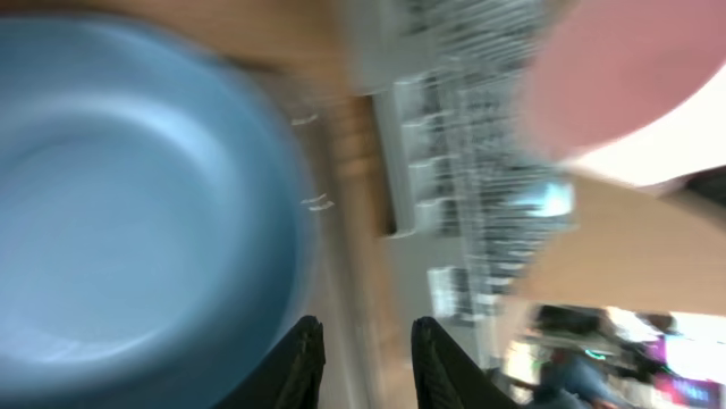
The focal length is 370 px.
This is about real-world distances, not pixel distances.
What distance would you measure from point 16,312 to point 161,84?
12.8cm

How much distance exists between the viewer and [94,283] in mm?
191

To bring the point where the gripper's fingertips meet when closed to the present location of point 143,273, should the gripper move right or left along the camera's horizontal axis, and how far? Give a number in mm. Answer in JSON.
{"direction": "left", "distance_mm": 126}

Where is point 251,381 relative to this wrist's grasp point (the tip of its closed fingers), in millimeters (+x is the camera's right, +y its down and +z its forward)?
(-18, -5, -35)

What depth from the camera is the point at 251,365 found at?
217 millimetres

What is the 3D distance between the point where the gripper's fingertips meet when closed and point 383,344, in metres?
0.318

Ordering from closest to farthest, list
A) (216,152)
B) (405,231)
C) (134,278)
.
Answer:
(134,278), (216,152), (405,231)

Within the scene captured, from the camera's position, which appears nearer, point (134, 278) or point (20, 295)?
point (20, 295)

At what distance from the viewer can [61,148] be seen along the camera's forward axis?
7.16 inches

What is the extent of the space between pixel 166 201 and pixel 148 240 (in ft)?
0.082

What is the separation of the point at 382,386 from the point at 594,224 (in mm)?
673

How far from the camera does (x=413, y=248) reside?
38.9 cm

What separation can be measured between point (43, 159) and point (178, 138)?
66mm

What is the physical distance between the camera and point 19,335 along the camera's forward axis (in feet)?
0.549

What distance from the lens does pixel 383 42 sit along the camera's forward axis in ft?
1.158

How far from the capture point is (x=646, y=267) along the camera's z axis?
0.783m

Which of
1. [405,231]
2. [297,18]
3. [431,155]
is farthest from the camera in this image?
[405,231]

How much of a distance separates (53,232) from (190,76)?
10.3 centimetres

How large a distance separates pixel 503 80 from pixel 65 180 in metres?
0.667

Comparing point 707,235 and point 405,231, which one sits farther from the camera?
point 707,235

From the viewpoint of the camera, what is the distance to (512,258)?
0.554m

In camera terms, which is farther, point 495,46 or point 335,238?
point 495,46

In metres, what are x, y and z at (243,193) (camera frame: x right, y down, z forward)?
(-0.083, -0.008, 0.251)

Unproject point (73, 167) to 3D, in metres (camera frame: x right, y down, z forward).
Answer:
(-0.149, -0.019, 0.186)

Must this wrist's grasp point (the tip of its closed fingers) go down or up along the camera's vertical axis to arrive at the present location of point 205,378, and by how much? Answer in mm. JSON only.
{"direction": "down", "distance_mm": 67}

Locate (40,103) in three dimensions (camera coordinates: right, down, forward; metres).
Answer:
(-0.152, -0.047, 0.171)

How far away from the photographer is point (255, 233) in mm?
255
